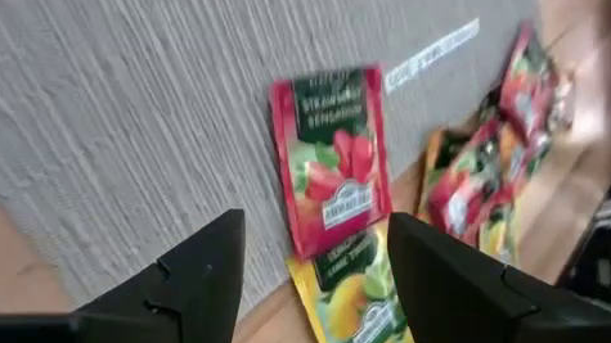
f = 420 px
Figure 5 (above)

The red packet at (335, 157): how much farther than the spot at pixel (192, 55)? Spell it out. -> Five centimetres.
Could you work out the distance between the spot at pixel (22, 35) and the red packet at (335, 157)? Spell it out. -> Twelve centimetres.
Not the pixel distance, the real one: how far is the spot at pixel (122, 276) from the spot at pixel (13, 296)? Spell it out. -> Three centimetres.
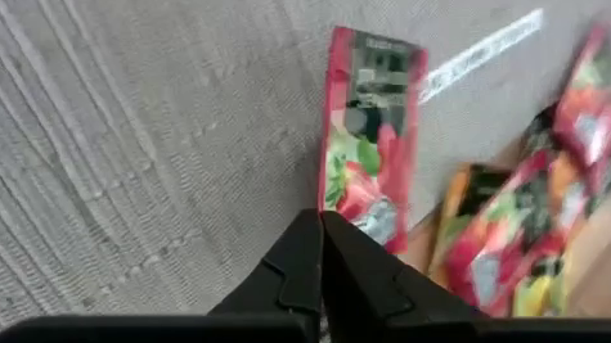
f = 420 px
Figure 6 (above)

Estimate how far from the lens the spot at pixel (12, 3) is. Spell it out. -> Eight centimetres.
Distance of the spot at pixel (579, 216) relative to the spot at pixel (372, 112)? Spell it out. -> Twenty centimetres.
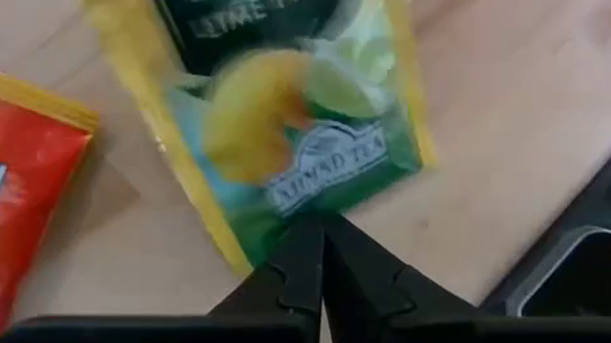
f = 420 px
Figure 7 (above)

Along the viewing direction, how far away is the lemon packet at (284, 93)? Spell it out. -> Nine centimetres.
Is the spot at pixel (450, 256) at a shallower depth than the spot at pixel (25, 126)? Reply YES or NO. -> NO.
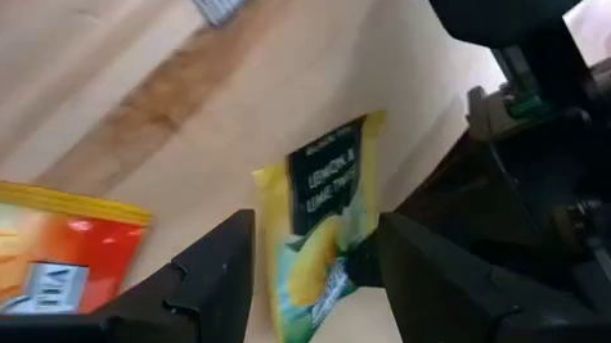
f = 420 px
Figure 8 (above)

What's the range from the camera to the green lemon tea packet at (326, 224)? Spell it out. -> Fourteen centimetres.
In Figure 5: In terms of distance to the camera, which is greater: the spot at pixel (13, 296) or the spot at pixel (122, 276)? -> The spot at pixel (122, 276).
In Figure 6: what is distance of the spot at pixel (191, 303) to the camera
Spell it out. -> Twelve centimetres.
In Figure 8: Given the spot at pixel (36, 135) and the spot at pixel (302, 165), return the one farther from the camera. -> The spot at pixel (302, 165).
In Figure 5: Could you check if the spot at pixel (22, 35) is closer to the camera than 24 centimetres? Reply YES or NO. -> YES.
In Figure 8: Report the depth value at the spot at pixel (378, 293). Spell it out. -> Seventeen centimetres.
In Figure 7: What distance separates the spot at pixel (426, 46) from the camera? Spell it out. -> Eleven centimetres.
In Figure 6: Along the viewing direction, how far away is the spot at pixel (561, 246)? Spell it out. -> Twenty-five centimetres.
